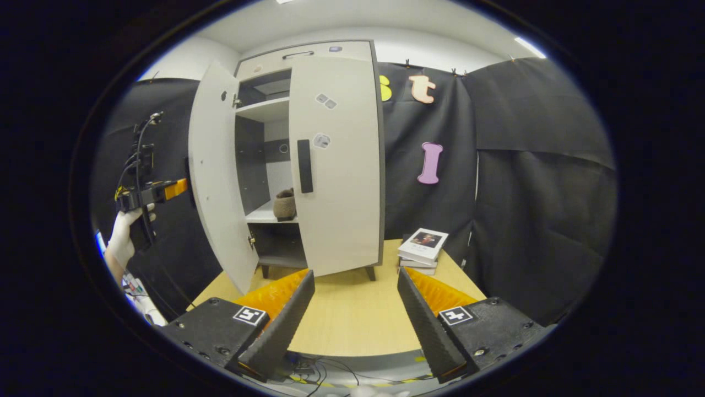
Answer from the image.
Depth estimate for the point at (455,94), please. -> About 85.4 centimetres.
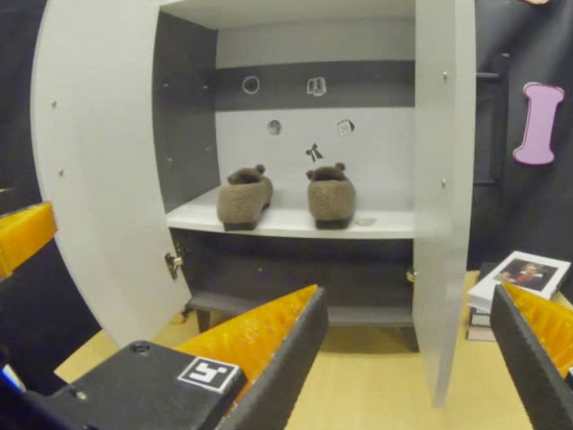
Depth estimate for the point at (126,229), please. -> About 50.7 centimetres.
